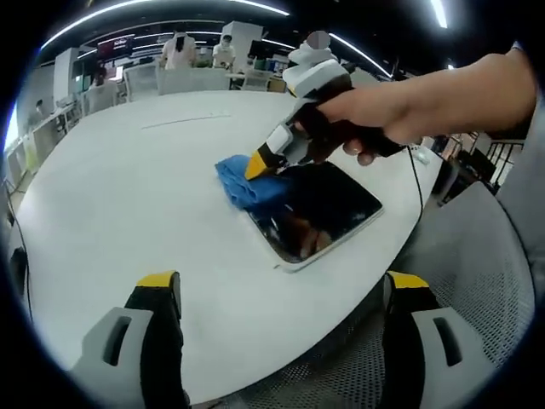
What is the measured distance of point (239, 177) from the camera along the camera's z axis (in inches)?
9.61

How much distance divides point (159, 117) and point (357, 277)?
75.9cm

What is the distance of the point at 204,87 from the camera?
95.0cm

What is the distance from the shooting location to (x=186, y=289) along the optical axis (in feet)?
0.49

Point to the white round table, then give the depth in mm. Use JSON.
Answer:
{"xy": [127, 196], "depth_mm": 221}

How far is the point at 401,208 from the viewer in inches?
13.01

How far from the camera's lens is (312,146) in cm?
20.0

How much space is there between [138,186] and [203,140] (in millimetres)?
222

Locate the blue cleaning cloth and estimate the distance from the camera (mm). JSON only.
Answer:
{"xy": [247, 183], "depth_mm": 236}

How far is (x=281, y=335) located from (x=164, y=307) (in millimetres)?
112

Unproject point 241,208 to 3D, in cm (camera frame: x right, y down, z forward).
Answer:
(-5.2, 0.5, 24.3)

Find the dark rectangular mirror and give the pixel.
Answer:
(327,214)

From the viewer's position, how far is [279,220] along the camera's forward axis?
23.7 centimetres

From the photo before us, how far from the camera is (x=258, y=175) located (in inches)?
9.02

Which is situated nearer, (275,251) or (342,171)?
(275,251)

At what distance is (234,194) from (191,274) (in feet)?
0.39

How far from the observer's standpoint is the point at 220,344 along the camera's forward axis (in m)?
0.12

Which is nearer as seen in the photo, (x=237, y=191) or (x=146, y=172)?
(x=237, y=191)

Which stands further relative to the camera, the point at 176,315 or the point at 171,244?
the point at 171,244

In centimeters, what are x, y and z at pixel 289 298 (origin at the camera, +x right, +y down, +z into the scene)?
(1.0, 9.4, 16.3)
